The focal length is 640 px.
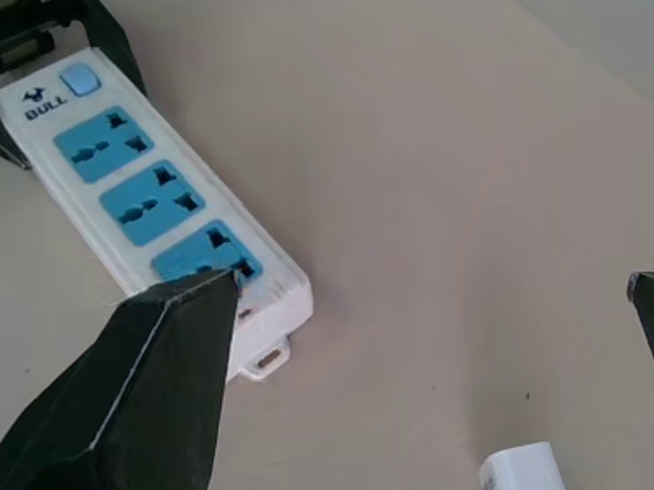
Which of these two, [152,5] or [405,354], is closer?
[405,354]

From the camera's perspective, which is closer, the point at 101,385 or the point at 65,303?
the point at 101,385

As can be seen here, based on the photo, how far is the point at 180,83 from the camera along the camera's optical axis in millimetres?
333

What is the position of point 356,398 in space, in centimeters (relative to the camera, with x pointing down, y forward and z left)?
(6.0, 25.2, -1.2)

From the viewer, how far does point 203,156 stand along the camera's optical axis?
0.311m

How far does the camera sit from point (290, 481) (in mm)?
237

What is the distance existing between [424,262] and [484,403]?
0.066 meters

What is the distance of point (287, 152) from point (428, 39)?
0.363ft

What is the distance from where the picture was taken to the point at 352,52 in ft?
1.135

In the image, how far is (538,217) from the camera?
292 mm

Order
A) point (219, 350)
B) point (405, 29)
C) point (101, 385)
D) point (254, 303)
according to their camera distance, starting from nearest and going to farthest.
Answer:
point (101, 385)
point (219, 350)
point (254, 303)
point (405, 29)

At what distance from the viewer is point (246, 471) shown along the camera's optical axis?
0.240 meters

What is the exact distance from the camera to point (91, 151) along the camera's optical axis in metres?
0.268

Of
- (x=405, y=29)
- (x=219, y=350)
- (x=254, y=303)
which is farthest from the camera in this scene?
(x=405, y=29)

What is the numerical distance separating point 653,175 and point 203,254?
220 millimetres

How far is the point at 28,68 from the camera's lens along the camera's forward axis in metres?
0.329

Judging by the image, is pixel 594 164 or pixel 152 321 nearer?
pixel 152 321

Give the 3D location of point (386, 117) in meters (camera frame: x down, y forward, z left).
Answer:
(-0.065, 0.323, -0.030)

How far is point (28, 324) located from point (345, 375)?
131mm

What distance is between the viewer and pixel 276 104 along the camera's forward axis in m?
0.327

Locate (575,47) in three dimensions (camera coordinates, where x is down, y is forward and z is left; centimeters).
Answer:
(-11.3, 34.9, -14.1)

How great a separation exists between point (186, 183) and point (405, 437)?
13.0 centimetres

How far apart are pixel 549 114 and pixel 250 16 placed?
173mm
